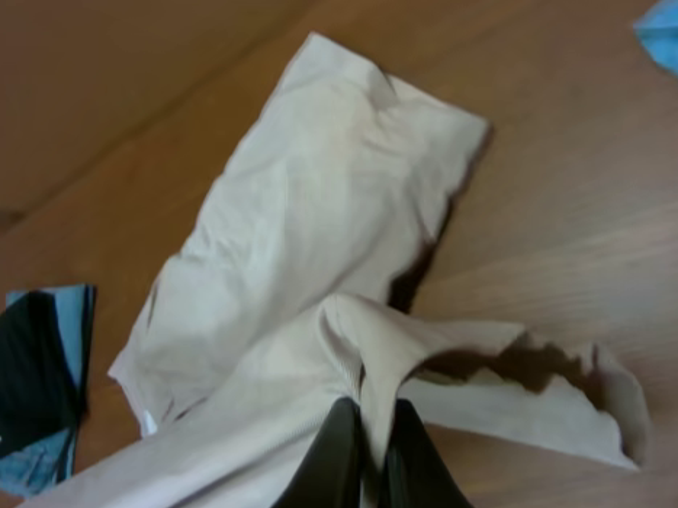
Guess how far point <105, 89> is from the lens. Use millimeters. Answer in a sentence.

I'd estimate 659 mm.

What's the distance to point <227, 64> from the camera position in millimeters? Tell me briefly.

637 mm, roughly.

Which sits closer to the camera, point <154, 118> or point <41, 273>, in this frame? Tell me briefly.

Point <154, 118>, I think.

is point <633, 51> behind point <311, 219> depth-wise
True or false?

False

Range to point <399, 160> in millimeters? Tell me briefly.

Estimated at 444 mm.

